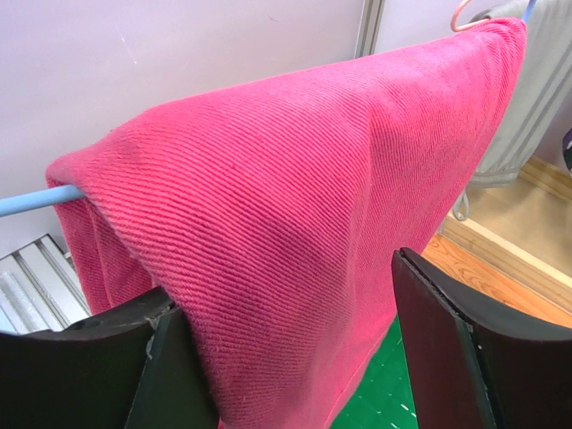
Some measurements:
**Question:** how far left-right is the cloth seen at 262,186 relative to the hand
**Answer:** 1.4 cm left

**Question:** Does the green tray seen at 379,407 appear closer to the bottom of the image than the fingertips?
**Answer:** yes

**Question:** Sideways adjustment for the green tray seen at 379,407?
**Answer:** 7.2 cm right

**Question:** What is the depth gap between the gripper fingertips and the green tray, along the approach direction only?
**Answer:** 3.1 cm

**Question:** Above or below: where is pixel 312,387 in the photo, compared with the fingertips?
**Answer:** below

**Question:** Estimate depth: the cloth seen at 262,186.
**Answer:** 9.7 cm

